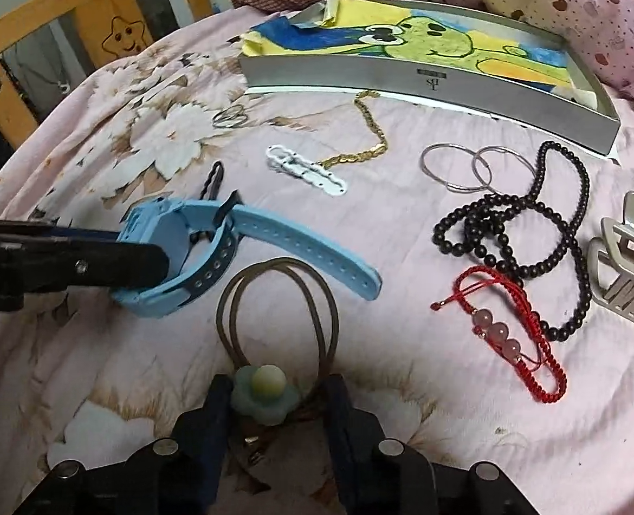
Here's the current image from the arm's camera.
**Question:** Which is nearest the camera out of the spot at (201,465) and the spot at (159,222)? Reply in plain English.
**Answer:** The spot at (201,465) and the spot at (159,222) differ in depth, and the closer of them is the spot at (201,465).

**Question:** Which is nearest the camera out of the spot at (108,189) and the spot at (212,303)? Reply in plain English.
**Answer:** The spot at (108,189) and the spot at (212,303) differ in depth, and the closer of them is the spot at (212,303).

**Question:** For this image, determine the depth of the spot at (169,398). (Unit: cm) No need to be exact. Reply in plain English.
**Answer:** From the look of it, the spot at (169,398) is 11 centimetres from the camera.

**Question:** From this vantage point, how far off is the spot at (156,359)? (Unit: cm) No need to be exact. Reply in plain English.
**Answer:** The camera sees the spot at (156,359) at a depth of 12 centimetres.

